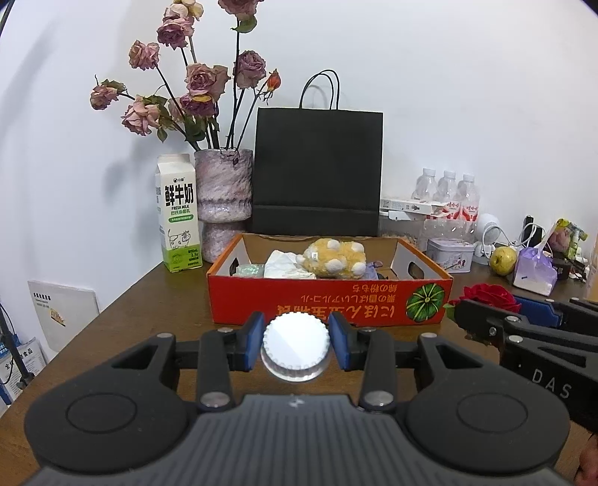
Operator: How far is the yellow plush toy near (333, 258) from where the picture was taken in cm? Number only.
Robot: 37.4
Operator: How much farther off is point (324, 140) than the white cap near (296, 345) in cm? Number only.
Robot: 38.3
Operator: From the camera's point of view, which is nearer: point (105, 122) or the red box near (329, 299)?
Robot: red box near (329, 299)
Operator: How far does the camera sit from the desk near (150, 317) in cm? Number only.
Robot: 35.3
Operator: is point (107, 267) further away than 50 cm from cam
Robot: Yes.
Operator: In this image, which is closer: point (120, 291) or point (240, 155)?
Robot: point (240, 155)
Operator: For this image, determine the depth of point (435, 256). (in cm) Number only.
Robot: 56.7
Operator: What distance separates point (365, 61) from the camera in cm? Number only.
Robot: 55.5
